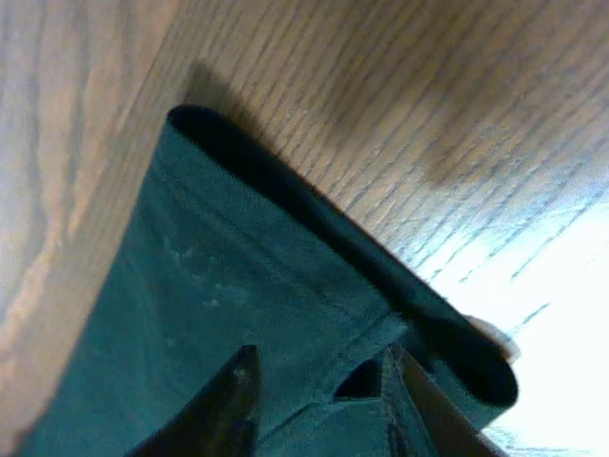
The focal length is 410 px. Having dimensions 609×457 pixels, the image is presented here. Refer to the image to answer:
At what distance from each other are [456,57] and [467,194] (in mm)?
39

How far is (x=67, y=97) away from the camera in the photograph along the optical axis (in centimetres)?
17.6

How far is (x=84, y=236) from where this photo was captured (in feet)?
0.687

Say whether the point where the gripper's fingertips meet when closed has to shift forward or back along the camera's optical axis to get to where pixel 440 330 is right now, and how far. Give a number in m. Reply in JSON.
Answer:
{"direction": "forward", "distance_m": 0.045}

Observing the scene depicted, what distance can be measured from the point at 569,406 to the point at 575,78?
10.7 cm

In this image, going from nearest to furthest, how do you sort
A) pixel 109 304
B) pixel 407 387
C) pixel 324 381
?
pixel 407 387 → pixel 324 381 → pixel 109 304

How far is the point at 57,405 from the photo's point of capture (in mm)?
301

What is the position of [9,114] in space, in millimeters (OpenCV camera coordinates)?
(-138, -53, 197)

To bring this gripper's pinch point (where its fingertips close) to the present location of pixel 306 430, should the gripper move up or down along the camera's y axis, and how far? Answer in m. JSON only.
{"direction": "down", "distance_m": 0.052}

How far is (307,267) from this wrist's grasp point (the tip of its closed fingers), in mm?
56

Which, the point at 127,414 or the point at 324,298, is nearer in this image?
the point at 324,298

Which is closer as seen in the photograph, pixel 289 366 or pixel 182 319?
pixel 289 366

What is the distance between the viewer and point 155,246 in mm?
177

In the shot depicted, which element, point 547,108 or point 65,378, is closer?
point 547,108

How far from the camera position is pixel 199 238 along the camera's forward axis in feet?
0.531

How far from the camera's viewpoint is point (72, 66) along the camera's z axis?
0.552 ft

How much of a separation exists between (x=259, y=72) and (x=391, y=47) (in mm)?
44

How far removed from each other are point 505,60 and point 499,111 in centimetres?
1.3

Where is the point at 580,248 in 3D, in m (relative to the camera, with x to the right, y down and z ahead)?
(0.079, 0.006, 0.114)

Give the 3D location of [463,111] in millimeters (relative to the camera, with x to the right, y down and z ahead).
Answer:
(45, -33, 114)

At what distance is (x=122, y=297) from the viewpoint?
0.697 feet

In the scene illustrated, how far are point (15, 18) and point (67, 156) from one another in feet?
0.188

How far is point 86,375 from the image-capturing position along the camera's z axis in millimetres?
264

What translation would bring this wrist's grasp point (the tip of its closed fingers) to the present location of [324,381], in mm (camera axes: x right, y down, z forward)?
(4, 25, 64)

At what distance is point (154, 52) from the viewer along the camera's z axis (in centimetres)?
14.9

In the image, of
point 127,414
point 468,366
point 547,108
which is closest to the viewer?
point 547,108

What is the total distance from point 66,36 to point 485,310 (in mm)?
187
